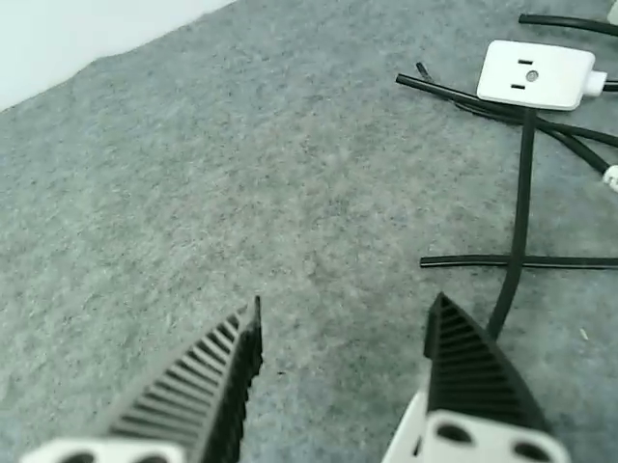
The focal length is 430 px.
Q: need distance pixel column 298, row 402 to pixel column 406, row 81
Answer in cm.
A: 18.9 cm
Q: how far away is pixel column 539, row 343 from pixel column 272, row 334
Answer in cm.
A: 11.3 cm
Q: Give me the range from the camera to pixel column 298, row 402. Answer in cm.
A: 18.7 cm
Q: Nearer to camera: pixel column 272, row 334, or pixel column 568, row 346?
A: pixel column 568, row 346
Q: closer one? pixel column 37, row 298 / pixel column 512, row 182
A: pixel column 512, row 182
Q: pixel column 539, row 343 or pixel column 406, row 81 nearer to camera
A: pixel column 539, row 343
